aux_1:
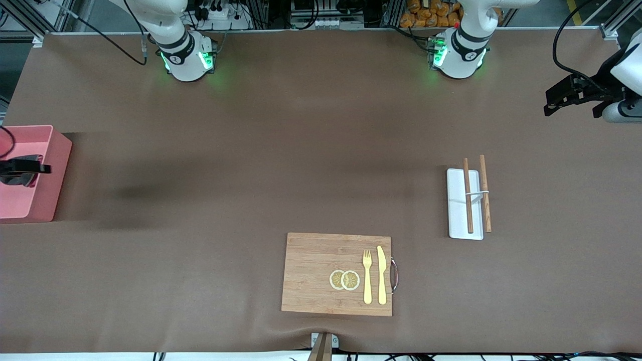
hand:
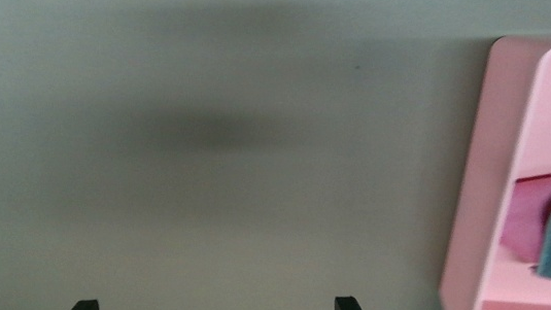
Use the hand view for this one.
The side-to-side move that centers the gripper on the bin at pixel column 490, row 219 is 22.5 cm right.
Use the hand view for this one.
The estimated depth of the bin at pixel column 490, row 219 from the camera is 34.2 cm.
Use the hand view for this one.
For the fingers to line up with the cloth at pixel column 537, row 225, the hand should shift 29.7 cm right.
